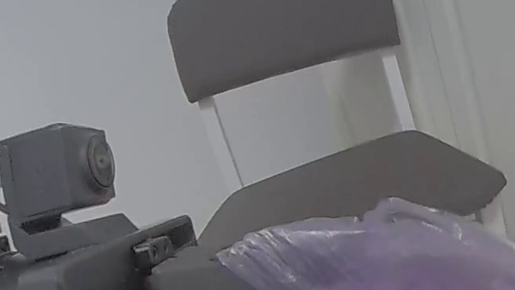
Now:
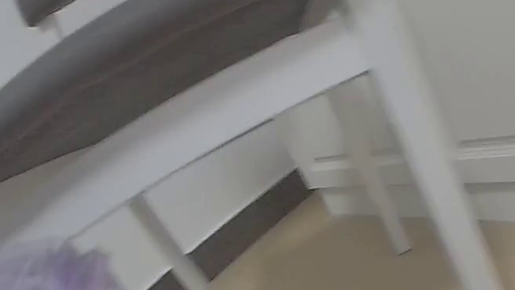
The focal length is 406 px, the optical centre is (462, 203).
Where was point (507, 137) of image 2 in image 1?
out of view
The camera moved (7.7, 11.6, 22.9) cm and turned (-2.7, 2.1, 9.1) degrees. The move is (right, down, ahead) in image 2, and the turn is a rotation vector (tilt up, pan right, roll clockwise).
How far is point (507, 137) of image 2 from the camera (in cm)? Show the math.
In image 1: out of view, so can't triangulate
Depth ≈ 57.2 cm
